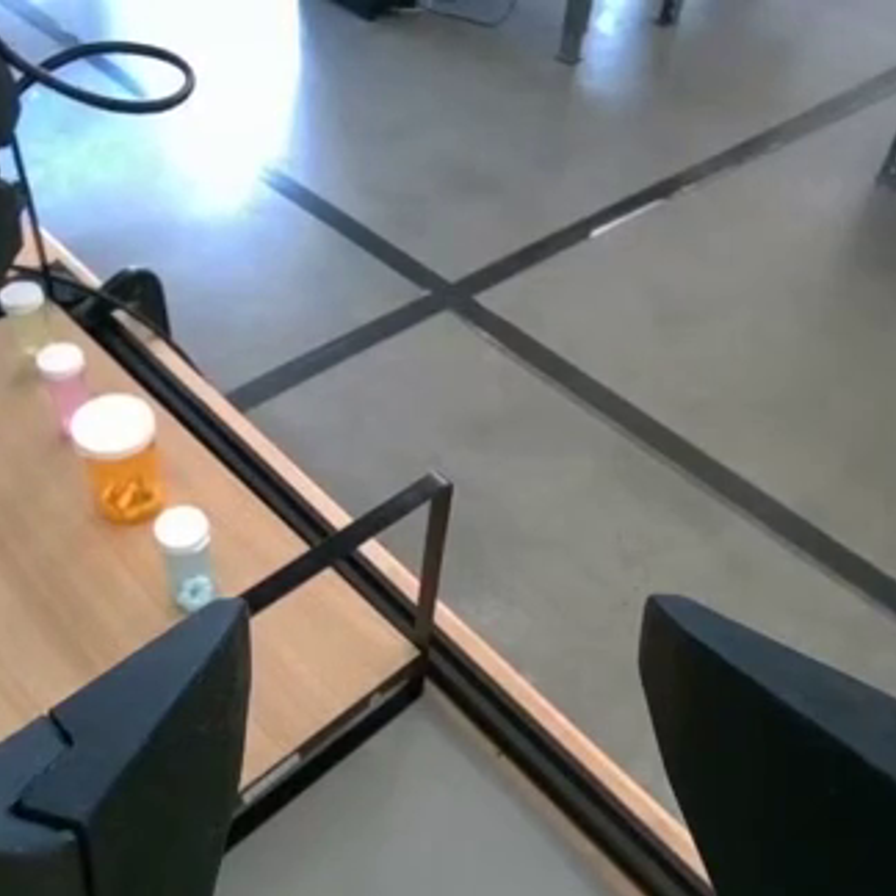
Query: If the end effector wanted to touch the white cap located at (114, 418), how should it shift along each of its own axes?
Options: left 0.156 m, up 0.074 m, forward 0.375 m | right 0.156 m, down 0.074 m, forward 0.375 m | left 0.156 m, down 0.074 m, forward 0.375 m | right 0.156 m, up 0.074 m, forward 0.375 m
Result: left 0.156 m, down 0.074 m, forward 0.375 m
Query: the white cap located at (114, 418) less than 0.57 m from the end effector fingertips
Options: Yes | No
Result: Yes
